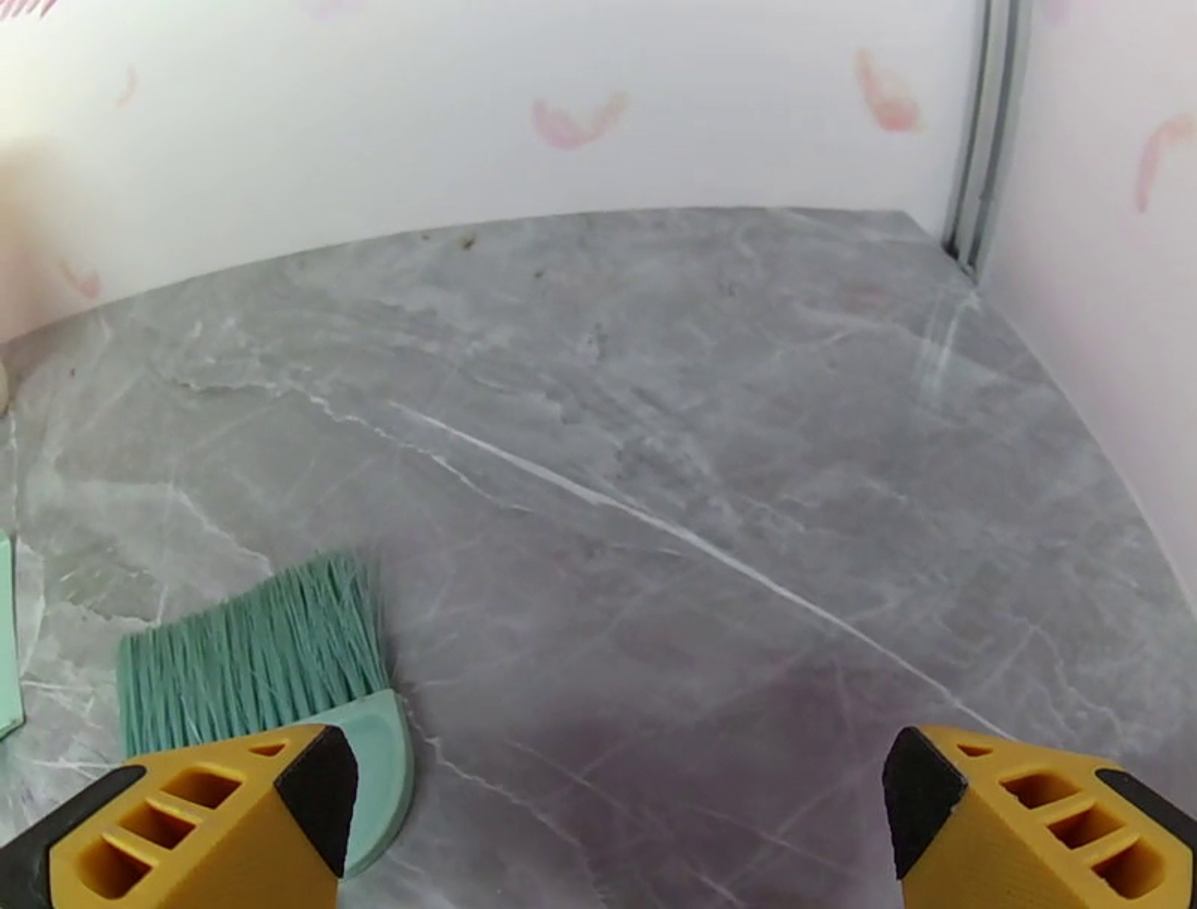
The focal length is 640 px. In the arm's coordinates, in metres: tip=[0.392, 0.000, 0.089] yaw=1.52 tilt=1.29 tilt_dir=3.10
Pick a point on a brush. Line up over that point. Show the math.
Brush: pixel (255, 672)
Where the gripper would land: (632, 855)
Error right in the image ≈ -0.133 m
Error up in the image ≈ 0.051 m
Image right, in the arm's axes = (cos(yaw), sin(yaw)) = (cos(1.52), sin(1.52)) = (0.051, 0.999)
Image up, in the arm's axes = (-sin(yaw), cos(yaw)) = (-0.999, 0.051)
Move = error right × image right + error up × image up = -0.133 × (0.051, 0.999) + 0.051 × (-0.999, 0.051) = (-0.058, -0.130) m
New position = tip + move = (0.392, 0.000) + (-0.058, -0.130) = (0.334, -0.130) m
Distance to move = √((-0.058)² + (-0.130)²) = 0.142 m
Lined up to begin with (within 0.02 m)? 0.142 ≥ 0.02, so no
